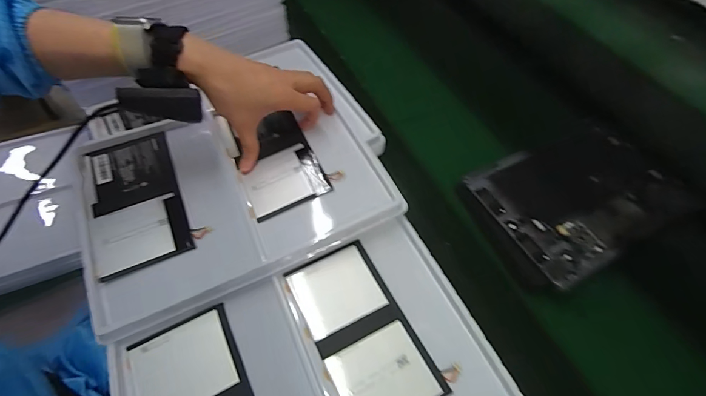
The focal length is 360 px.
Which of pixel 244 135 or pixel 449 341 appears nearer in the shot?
pixel 449 341

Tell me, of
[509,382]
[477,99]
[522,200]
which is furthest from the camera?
[477,99]

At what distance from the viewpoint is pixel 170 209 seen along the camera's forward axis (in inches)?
15.36

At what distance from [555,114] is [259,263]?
58.7cm

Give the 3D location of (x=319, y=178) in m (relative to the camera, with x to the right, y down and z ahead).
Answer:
(-0.038, -0.022, 0.407)

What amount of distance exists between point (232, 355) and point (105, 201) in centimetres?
22.1

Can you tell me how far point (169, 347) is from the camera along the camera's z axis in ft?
1.103

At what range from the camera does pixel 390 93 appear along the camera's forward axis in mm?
744

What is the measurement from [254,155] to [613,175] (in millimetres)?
458

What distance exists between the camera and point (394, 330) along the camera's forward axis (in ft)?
1.140

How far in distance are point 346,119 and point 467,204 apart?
18.9 centimetres

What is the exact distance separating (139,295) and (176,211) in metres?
0.094

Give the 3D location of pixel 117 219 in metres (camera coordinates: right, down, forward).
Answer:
(-0.251, 0.023, 0.380)

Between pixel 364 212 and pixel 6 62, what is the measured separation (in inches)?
13.33

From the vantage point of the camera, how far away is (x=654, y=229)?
41.8 cm

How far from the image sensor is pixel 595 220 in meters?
0.421

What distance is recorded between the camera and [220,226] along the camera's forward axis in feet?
1.255

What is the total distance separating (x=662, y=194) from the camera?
0.446m

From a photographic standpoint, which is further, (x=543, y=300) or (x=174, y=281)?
(x=543, y=300)

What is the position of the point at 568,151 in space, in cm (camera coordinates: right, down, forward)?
(29.3, -6.4, 48.4)

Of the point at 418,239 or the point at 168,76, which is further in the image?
the point at 418,239

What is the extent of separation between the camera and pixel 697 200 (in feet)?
1.441

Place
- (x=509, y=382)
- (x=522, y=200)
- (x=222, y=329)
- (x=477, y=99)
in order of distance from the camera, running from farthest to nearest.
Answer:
(x=477, y=99) → (x=522, y=200) → (x=222, y=329) → (x=509, y=382)
